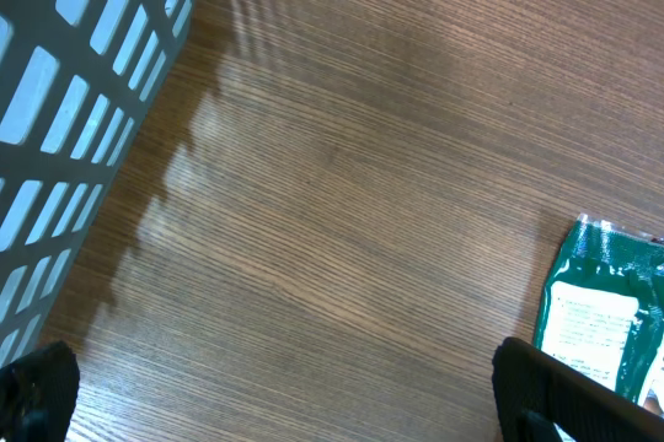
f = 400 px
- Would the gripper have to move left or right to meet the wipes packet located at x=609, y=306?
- Right
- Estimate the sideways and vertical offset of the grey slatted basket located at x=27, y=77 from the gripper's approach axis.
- Left by 6.5 centimeters; up by 6.1 centimeters
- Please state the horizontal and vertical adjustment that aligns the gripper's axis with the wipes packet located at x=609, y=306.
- Right by 20.8 centimeters; down by 8.9 centimeters
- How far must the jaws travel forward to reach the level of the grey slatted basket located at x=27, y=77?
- 3.6 centimeters
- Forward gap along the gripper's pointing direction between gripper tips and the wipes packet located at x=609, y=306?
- 13.4 centimeters
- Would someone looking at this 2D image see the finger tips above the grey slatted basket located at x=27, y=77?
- No
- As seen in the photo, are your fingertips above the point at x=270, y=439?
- Yes
